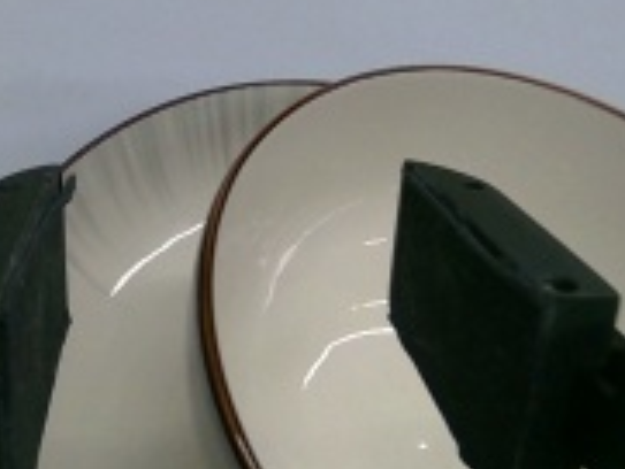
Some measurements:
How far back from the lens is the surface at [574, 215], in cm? The surface at [574, 215] is at a depth of 17.3 centimetres.
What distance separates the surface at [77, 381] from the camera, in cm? The camera is separated from the surface at [77, 381] by 16.7 centimetres.
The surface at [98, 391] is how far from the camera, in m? Along the camera's viewing axis, the surface at [98, 391] is 0.168 metres out.
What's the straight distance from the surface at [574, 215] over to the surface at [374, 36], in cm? The 3D distance between the surface at [574, 215] and the surface at [374, 36] comes to 12.7 centimetres.
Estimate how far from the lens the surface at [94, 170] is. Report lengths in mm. The depth of the surface at [94, 170] is 173 millimetres.
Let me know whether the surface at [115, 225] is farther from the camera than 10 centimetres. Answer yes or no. Yes
